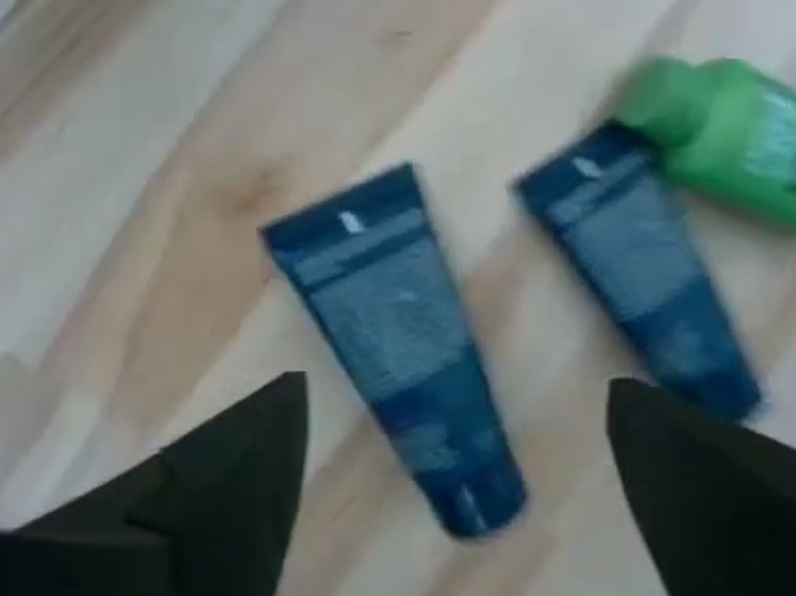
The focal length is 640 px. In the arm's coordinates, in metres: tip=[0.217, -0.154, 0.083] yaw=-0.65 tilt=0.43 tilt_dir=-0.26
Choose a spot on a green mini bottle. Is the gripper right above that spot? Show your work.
Green mini bottle: pixel (769, 124)
Going straight down, the gripper lands at: (347, 321)
Gap right in the picture ≈ 0.122 m
Gap up in the picture ≈ 0.053 m
Picture right, in the arm's axes = (cos(yaw), sin(yaw)) = (cos(-0.65), sin(-0.65)) = (0.796, -0.605)
Picture up, in the arm's axes = (-sin(yaw), cos(yaw)) = (0.605, 0.796)
Move = gap right × picture right + gap up × picture up = 0.122 × (0.796, -0.605) + 0.053 × (0.605, 0.796) = (0.129, -0.032) m
Target = tip + move = (0.217, -0.154) + (0.129, -0.032) = (0.346, -0.186) m
Length of the move = √(0.129² + (-0.032)²) = 0.133 m
Lined up (within 0.02 m)? 0.133 ≥ 0.02, so no
